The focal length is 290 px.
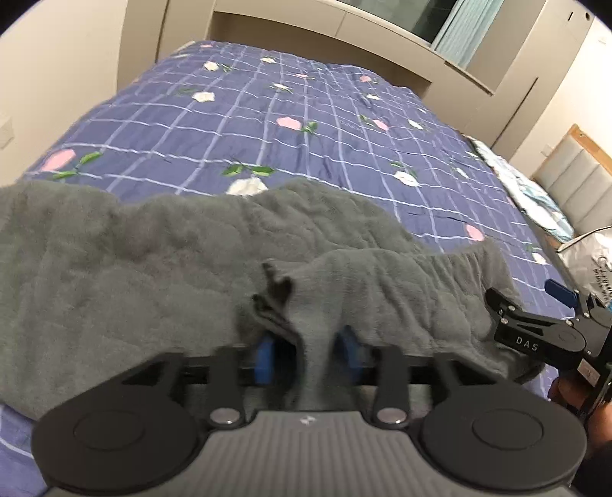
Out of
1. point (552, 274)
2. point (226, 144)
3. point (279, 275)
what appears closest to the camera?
point (279, 275)

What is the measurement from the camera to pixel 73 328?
12.4 cm

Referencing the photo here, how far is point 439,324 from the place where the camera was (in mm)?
182

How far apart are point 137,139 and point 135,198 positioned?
0.404 ft

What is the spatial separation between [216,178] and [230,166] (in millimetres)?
31

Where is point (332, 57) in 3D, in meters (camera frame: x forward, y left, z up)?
(1.422, -0.151, 1.297)

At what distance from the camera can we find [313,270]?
0.151 m

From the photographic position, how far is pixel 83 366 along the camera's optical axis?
4.55 inches

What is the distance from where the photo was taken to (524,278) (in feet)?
1.248

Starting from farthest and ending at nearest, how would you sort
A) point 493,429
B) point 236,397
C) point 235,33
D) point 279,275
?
point 235,33, point 279,275, point 236,397, point 493,429

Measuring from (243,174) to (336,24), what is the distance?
1.476m

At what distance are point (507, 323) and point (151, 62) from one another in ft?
6.216

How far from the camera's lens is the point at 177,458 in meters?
0.043

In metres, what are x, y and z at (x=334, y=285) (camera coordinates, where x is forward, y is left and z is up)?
(0.153, -0.014, -0.011)

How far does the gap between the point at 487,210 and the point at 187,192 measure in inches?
21.58

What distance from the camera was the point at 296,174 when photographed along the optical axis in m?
0.338

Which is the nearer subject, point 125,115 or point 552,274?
point 125,115

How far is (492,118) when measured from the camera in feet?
5.055

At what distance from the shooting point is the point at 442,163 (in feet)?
1.835

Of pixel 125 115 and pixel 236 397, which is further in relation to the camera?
pixel 125 115

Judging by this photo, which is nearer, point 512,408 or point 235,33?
point 512,408

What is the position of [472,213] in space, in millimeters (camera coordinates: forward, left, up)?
(452, -300, 95)

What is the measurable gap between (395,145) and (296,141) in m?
0.275
